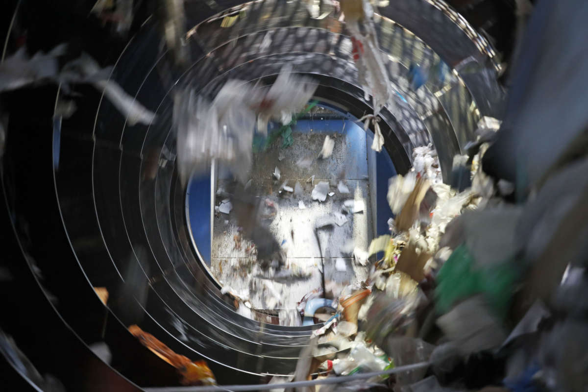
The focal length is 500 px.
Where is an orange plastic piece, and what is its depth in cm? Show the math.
Pixel: (176, 359)
Edges: (129, 327), (212, 384)
Apparent span = √((212 − 129)² + (384 − 327)²) = 101 px
Actual span ≈ 32.0 cm
Distance from the camera = focal length × actual span ÷ apparent span = 500 × 32.0 ÷ 101 = 158.4 cm
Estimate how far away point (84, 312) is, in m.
1.35
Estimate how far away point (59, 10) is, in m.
1.19
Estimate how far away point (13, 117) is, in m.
1.16
